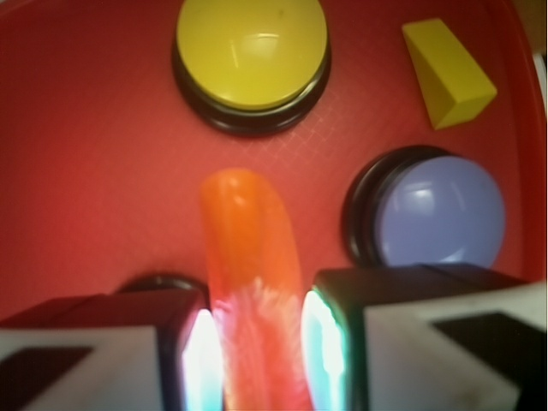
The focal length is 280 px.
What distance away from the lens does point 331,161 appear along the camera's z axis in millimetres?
168

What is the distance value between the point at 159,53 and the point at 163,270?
12.7cm

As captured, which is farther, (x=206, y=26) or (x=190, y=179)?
(x=190, y=179)

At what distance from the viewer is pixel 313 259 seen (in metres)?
0.171

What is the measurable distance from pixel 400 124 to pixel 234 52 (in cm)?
10.6

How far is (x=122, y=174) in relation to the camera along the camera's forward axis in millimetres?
163

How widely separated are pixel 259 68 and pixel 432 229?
120 mm

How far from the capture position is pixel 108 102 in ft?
0.524

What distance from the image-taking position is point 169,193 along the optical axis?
16.5cm

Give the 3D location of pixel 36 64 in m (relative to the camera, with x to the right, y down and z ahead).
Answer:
(-0.136, -0.088, 0.157)

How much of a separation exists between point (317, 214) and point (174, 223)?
8.5cm

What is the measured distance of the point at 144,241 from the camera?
16.6cm

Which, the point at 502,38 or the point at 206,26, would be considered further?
the point at 502,38

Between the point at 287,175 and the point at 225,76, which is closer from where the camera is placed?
the point at 225,76

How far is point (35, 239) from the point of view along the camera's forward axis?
16.4 cm

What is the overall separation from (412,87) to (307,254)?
0.394 feet

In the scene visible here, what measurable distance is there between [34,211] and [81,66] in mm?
92

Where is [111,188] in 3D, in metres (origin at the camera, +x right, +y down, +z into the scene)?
(-0.087, -0.012, 0.163)

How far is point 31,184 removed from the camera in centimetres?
16.1

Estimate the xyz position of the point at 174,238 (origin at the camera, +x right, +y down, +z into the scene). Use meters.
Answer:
(-0.051, 0.017, 0.167)

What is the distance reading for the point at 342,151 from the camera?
0.551ft
